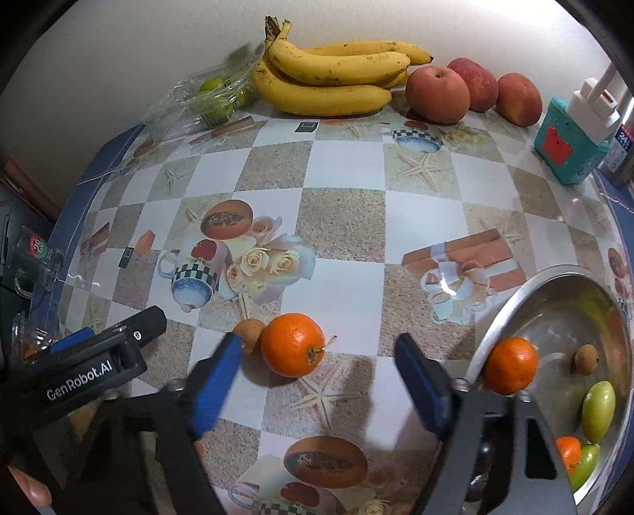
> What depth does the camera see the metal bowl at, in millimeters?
approx. 105mm
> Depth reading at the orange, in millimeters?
approx. 120mm
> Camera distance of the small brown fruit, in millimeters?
approx. 136mm
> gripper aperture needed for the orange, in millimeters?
approx. 35mm
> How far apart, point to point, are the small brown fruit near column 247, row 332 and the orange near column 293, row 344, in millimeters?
approx. 33mm
